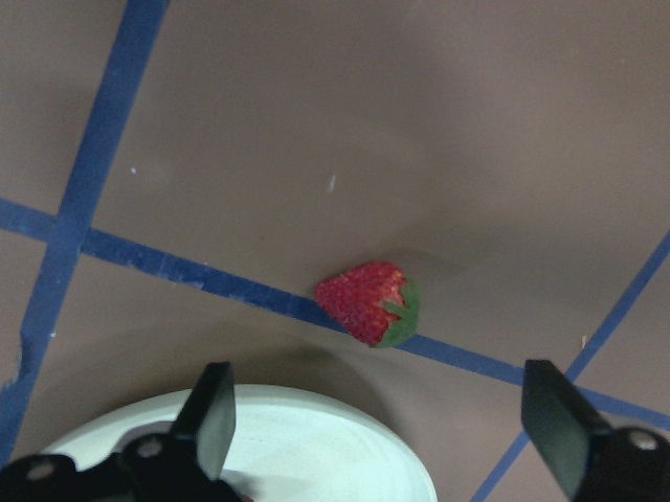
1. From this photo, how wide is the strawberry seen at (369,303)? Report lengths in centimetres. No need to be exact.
3 cm.
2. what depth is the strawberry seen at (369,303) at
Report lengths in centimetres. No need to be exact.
17 cm.
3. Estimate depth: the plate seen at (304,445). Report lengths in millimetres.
209 mm.
